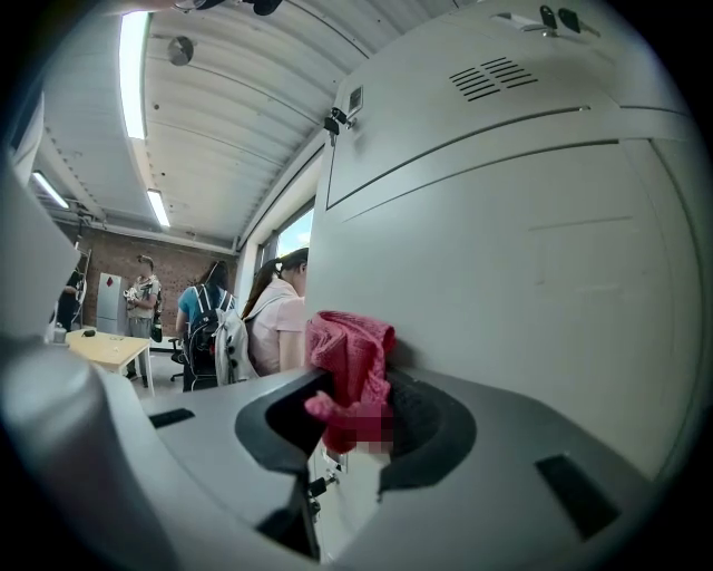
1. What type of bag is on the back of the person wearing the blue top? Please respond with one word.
Backpack
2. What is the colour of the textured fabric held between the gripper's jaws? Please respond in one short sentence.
The fabric is pinkish red.
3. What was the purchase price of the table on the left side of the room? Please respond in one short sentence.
The purchase price of the table cannot be determined from the photo.
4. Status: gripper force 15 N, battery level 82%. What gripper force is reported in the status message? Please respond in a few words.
15 N
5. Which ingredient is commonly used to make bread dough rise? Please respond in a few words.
Yeast
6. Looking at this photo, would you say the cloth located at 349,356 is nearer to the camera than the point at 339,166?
Yes.
